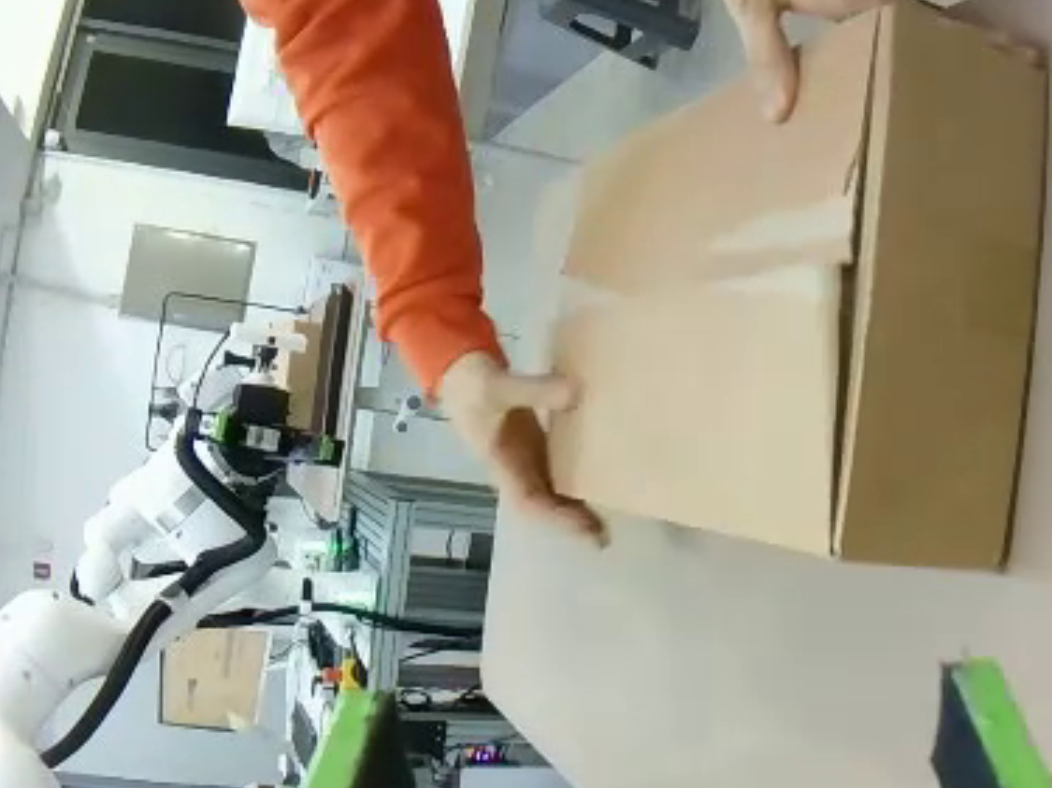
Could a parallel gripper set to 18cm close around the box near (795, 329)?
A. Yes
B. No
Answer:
B
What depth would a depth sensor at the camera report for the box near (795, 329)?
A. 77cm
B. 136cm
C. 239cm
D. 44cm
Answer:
D
